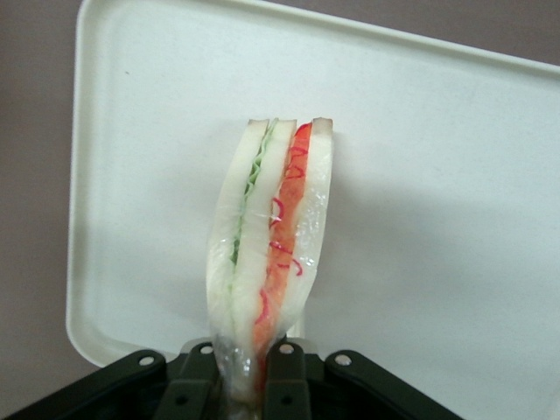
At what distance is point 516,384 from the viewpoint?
24.6cm

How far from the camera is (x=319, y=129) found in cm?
17.3

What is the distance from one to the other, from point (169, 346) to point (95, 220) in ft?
0.359

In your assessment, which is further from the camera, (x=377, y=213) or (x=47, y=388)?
(x=47, y=388)

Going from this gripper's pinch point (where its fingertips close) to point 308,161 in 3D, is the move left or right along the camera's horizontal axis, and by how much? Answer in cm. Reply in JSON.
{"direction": "right", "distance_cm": 2.4}

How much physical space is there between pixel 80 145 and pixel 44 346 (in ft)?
0.556

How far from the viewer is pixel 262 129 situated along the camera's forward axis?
17.9 cm

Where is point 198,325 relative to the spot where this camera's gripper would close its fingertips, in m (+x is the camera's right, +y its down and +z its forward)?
(-0.051, 0.030, 0.090)

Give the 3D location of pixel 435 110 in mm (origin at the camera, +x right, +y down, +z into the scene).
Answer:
(91, -62, 200)

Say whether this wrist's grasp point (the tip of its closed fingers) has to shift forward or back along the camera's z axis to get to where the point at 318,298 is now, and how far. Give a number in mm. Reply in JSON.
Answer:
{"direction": "forward", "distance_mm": 74}

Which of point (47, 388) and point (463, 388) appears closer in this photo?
point (463, 388)

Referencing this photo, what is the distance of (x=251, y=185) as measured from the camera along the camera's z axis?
0.153m

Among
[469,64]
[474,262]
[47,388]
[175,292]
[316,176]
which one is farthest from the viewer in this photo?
[47,388]

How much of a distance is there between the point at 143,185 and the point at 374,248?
0.159 m

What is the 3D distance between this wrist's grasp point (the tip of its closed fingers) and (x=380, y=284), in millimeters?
104

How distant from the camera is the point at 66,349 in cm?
27.0

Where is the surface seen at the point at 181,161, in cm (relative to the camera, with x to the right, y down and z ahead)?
(-6.6, -3.5, 22.1)

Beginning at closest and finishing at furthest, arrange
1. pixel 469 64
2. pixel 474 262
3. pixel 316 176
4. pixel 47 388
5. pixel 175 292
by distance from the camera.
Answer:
pixel 316 176, pixel 469 64, pixel 474 262, pixel 175 292, pixel 47 388

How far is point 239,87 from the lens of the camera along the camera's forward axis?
20.6cm

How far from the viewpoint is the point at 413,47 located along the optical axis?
19.2 centimetres

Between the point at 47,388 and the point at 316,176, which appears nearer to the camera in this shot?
the point at 316,176

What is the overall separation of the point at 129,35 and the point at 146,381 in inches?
7.62

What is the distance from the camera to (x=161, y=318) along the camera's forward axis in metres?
0.254

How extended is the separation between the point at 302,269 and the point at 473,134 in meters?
0.146

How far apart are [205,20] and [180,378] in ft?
0.622

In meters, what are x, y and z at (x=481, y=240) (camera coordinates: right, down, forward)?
(0.129, 0.017, 0.219)

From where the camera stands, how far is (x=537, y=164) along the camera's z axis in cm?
20.4
